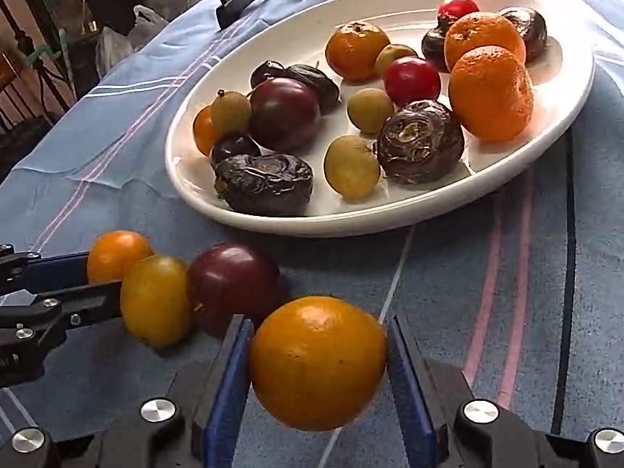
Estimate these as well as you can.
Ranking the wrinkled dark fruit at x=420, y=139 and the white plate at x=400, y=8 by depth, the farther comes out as the white plate.
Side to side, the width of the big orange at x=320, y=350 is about 0.035m.
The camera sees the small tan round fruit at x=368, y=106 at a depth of 0.229m.
